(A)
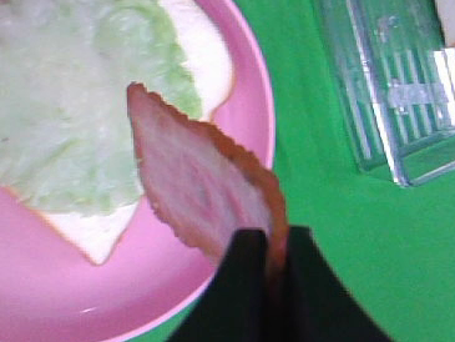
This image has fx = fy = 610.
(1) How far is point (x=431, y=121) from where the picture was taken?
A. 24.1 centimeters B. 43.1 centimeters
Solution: B.
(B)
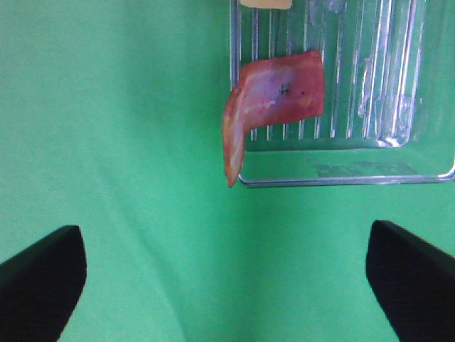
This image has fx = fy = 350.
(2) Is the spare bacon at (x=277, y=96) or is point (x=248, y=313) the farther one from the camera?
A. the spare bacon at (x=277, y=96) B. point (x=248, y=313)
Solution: B.
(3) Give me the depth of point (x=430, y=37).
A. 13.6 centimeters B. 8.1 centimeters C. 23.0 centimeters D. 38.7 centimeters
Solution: C.
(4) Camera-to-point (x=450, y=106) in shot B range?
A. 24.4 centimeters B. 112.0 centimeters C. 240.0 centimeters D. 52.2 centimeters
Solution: A.
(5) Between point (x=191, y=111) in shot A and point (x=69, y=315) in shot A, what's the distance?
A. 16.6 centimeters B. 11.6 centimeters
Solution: B.
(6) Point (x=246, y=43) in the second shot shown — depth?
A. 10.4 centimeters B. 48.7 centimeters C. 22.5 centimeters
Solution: C.
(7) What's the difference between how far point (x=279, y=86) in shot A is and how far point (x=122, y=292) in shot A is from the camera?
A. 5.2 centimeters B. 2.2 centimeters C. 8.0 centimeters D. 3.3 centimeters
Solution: A.
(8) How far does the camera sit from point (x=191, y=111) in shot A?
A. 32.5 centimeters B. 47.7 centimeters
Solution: A.
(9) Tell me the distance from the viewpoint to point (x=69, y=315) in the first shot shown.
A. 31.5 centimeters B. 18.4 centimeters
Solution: A.
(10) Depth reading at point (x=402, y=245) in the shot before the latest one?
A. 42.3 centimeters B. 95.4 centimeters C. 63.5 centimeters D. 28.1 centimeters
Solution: A.
